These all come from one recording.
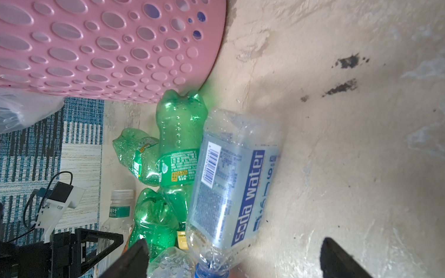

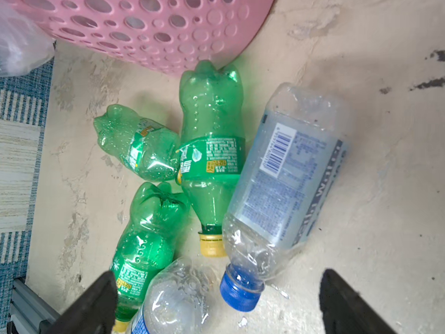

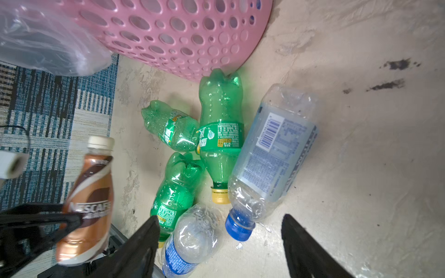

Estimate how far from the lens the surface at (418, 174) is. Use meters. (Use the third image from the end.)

0.109 metres

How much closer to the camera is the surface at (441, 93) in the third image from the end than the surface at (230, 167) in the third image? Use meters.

0.091 metres

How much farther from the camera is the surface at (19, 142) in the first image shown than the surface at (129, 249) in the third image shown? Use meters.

0.549 metres

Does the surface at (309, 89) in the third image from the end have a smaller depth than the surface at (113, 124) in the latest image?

yes

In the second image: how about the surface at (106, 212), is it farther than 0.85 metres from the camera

no

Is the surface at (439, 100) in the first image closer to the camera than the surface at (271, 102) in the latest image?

yes

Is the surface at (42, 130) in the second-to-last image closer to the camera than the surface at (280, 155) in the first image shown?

no

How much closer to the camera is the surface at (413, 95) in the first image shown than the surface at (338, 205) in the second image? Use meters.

0.092 metres

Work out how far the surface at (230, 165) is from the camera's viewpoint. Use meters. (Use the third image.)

0.193 metres

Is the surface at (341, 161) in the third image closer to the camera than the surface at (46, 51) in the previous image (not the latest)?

yes

